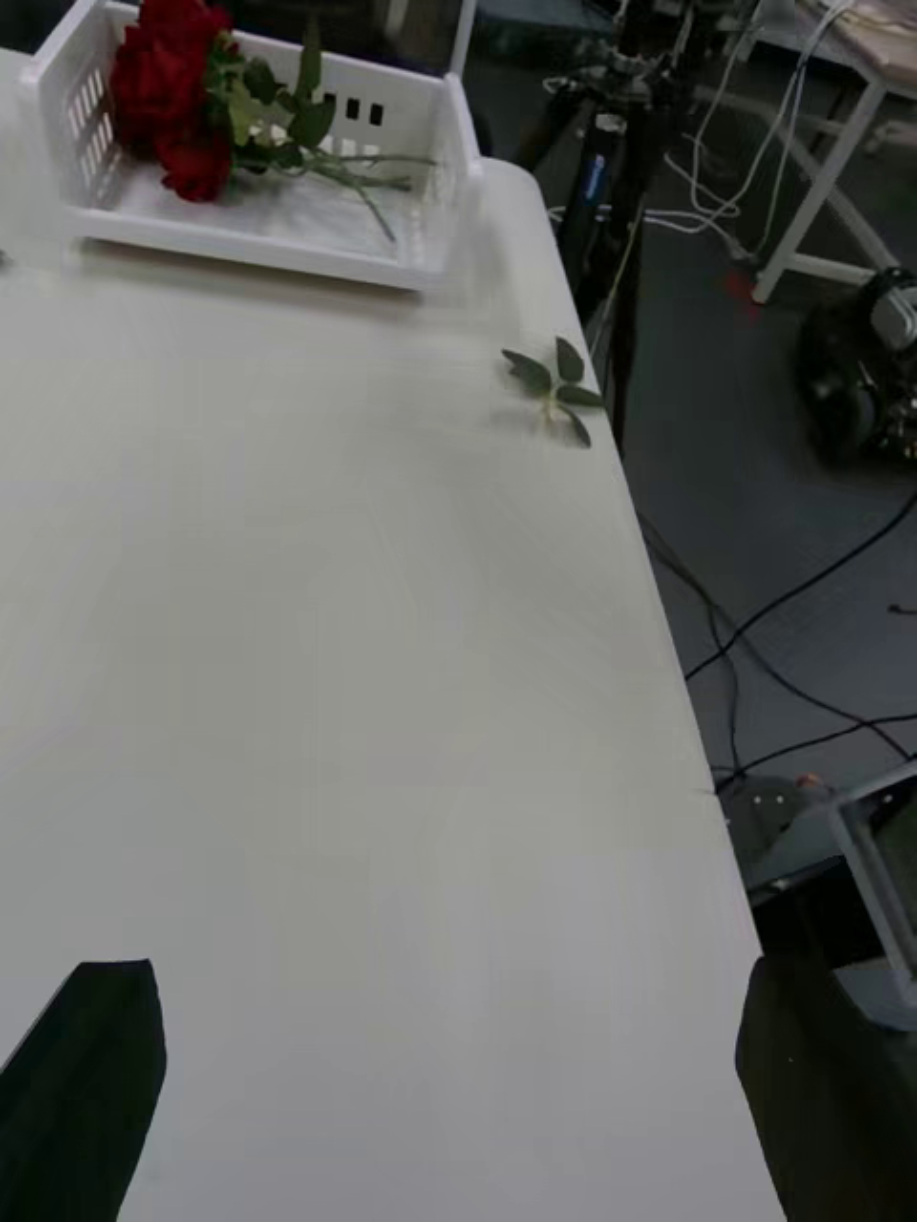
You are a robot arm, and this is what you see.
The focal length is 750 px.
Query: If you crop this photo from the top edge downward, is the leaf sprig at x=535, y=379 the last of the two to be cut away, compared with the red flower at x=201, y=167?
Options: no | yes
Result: yes
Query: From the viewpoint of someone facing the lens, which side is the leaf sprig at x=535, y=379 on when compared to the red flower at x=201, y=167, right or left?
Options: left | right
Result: left
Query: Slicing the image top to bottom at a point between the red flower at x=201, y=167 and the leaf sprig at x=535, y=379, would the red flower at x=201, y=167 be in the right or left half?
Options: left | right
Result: left
